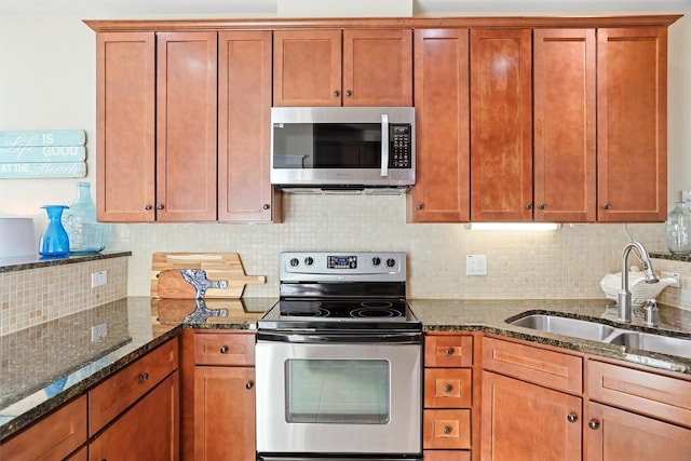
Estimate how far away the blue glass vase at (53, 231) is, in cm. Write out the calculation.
Edges: (54, 204), (53, 257)
True span ≈ 25.9 cm
Span in the image = sqrt((54 - 53)^2 + (257 - 204)^2) = 53 px
Focal length ≈ 410 px
Distance = focal length * true span / span in the image = 410 * 25.9 / 53 = 200.4 cm
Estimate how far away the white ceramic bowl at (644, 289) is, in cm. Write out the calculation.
Edges: (605, 274), (678, 286)
True span ≈ 37.1 cm
Span in the image = sqrt((678 - 605)^2 + (286 - 274)^2) = 74 px
Distance = focal length * true span / span in the image = 410 * 37.1 / 74 = 205.6 cm
